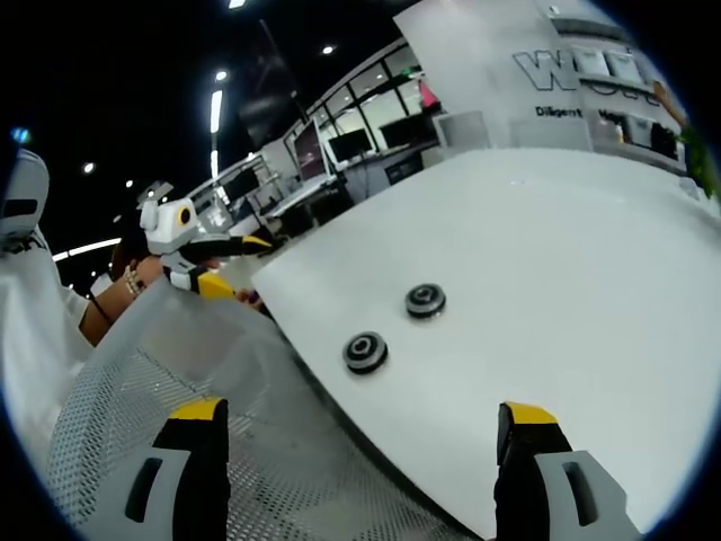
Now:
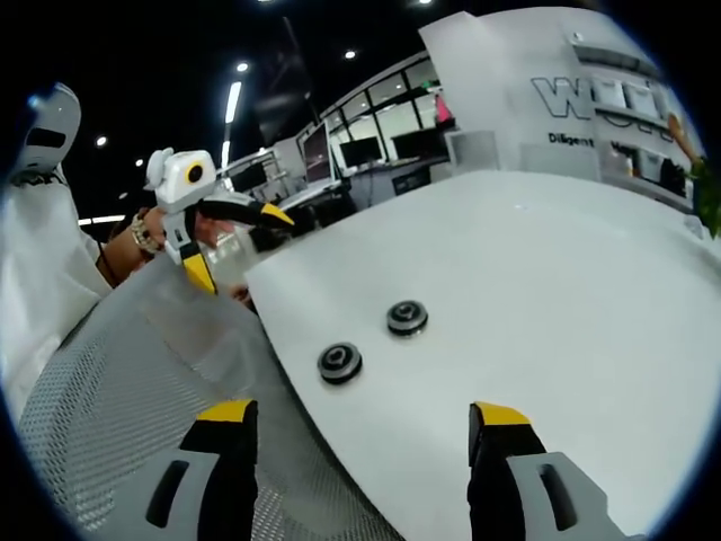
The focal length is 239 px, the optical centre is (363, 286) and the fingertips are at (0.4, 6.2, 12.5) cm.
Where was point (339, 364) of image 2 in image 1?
[365, 354]
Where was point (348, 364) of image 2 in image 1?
[373, 352]
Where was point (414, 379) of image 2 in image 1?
[439, 360]
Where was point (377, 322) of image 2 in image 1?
[396, 308]
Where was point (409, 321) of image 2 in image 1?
[428, 304]
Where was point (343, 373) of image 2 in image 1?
[369, 362]
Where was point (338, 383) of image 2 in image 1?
[366, 373]
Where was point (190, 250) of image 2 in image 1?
[199, 271]
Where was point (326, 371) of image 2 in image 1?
[352, 362]
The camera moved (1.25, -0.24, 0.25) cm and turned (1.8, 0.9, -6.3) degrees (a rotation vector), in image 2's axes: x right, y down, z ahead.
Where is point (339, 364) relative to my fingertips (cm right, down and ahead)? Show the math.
Same point in image 1: (365, 354)
Lens distortion: small
Without the rotation = (365, 354) rotated by (-1.8, -0.9, 6.3) degrees = (353, 362)
Shift in x = 353 - 339 = 14 px
Pixels from centre = 353 - 363 = -10 px
Depth = (focal length · move right - pixels from centre · move ahead) / shift = (239 · 1.25 - (-10) · 0.25) / 14 = (298.75 - (-2.5)) / 14 = 301.25 / 14 = 21.5 cm
Right of the camera ≈ -2.2 cm
Down from the camera ≈ 7.3 cm
Offset = (right, down, depth) - fingertips = (-2.2, 7.3, 21.5) - (0.4, 6.2, 12.5) = (-2.6, 1.1, 9.0) cm
If I closed now, would that point be between the fingertips? no
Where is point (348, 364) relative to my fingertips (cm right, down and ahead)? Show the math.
Same point in image 1: (373, 352)
Lens distortion: small
Without the rotation = (373, 352) rotated by (-1.8, -0.9, 6.3) degrees = (362, 361)
Shift in x = 362 - 348 = 14 px
Pixels from centre = 362 - 363 = -1 px
Depth = (focal length · move right - pixels from centre · move ahead) / shift = (239 · 1.25 - (-1) · 0.25) / 14 = (298.75 - (-0.25)) / 14 = 299 / 14 = 21.4 cm
Right of the camera ≈ -1.4 cm
Down from the camera ≈ 7.2 cm
Offset = (right, down, depth) - fingertips = (-1.4, 7.2, 21.4) - (0.4, 6.2, 12.5) = (-1.8, 1.0, 8.9) cm
If I closed now, would that point be between the fingertips? no
